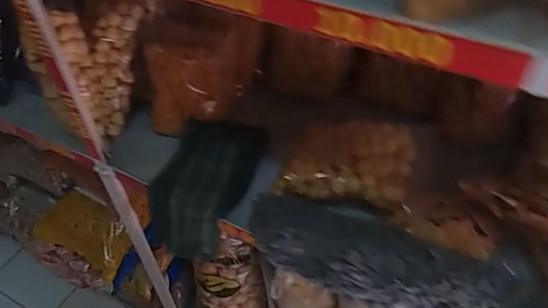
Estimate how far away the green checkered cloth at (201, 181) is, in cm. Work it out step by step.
Edges: (242, 124), (174, 254)
Physical span ≈ 21.7 cm
Span in the image = √((242 - 174)² + (254 - 124)²) = 147 px
Focal length ≈ 450 px
Depth = focal length × physical span / span in the image = 450 × 21.7 / 147 = 66.4 cm
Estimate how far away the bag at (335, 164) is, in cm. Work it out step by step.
Edges: (290, 151), (409, 168)
Physical span ≈ 16.4 cm
Span in the image = √((409 - 290)² + (168 - 151)²) = 120 px
Depth = focal length × physical span / span in the image = 450 × 16.4 / 120 = 61.5 cm
